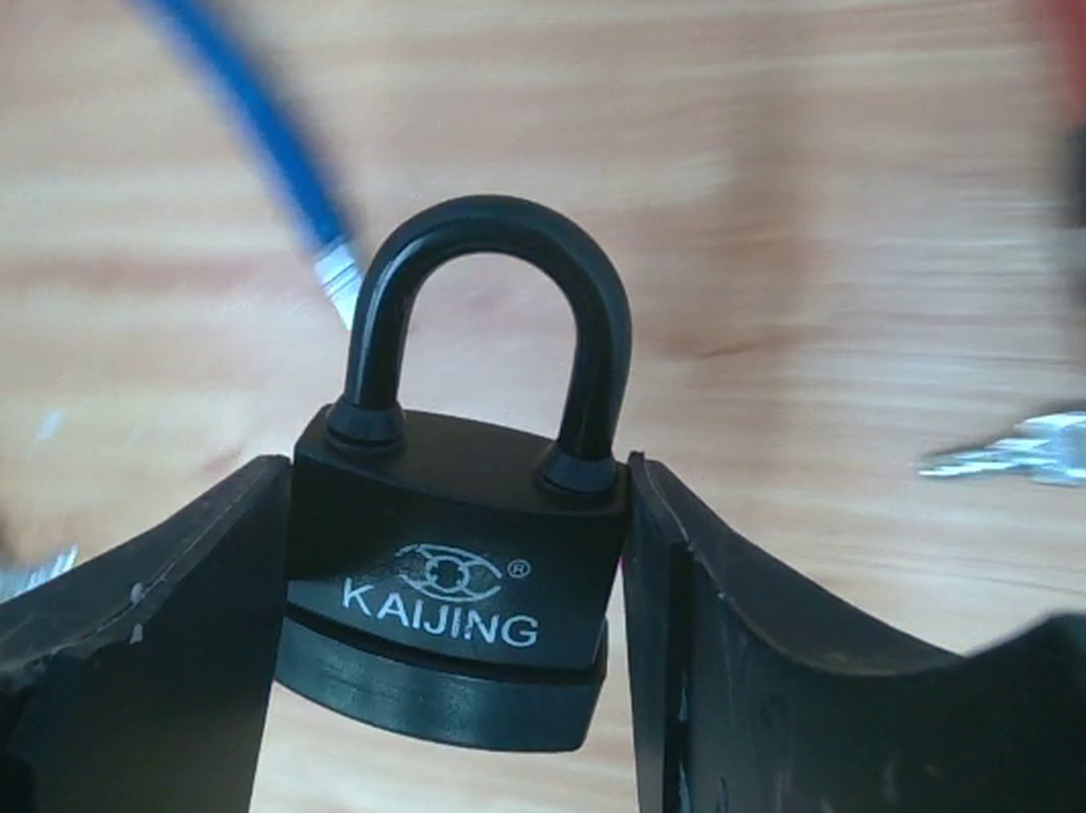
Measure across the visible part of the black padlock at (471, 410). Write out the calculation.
True size ≈ 8.1 cm
Opposite edges: (428, 737), (500, 198)
Size in pixels = √((500 − 428)² + (737 − 198)²) = 544 px
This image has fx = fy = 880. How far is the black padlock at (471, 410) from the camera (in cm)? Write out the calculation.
Distance = focal length × true size ÷ size in pixels = 880 × 8.1 ÷ 544 = 13.1 cm
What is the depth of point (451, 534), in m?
0.12
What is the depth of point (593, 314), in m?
0.12
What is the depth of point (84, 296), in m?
0.30
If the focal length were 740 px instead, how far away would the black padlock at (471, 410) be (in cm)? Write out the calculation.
Distance = focal length × true size ÷ size in pixels = 740 × 8.1 ÷ 544 = 11.0 cm
